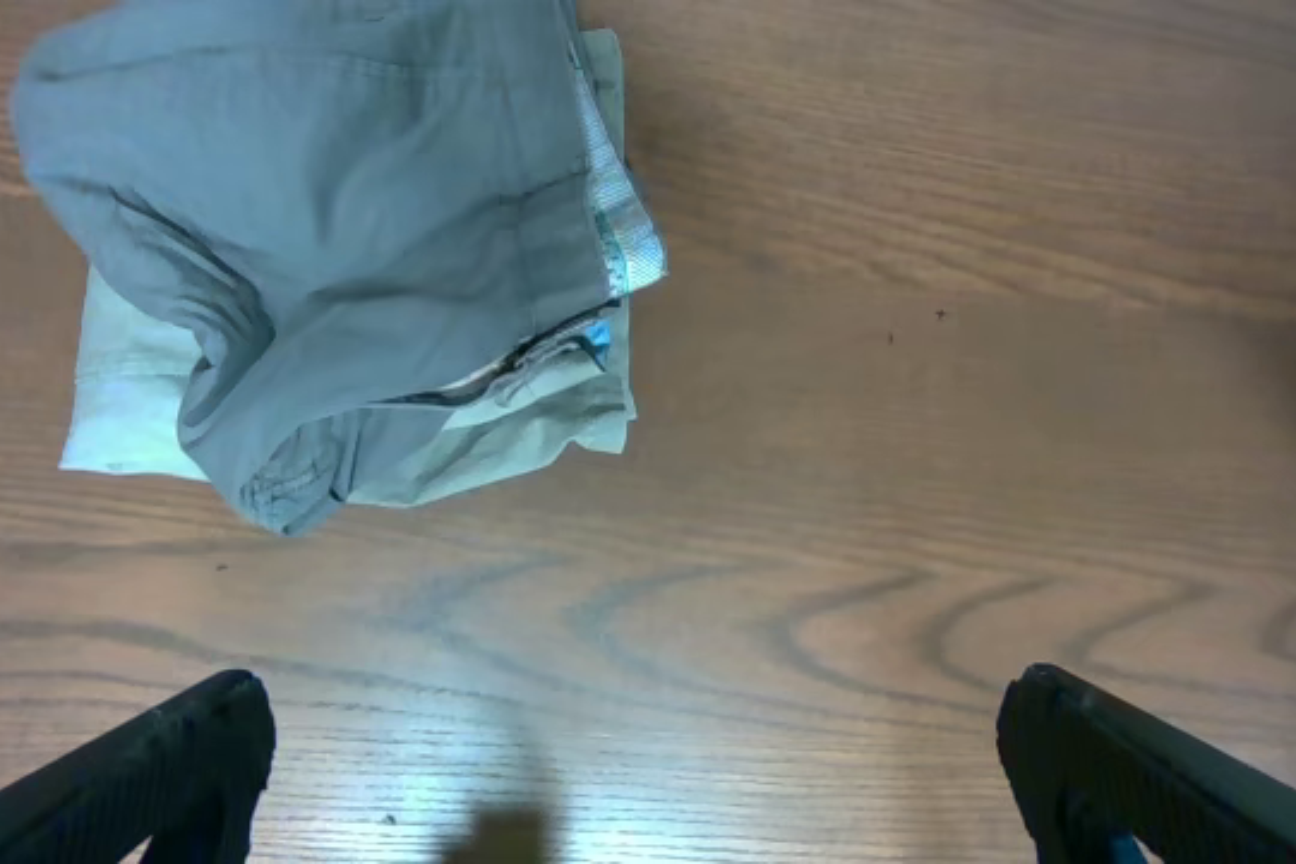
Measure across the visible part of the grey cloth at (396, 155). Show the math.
Actual size ≈ 24.4 cm
Endpoints: (137, 305), (566, 58)
Size in the image = sqrt((566 - 137)^2 + (305 - 58)^2) = 495 px
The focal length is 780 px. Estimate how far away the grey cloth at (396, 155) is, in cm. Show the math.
Distance = focal length * actual size / size in the image = 780 * 24.4 / 495 = 38.4 cm
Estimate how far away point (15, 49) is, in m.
0.440
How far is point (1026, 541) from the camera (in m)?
0.483
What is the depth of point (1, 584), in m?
0.406
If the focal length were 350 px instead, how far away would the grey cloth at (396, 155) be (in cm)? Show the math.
Distance = focal length * actual size / size in the image = 350 * 24.4 / 495 = 17.3 cm
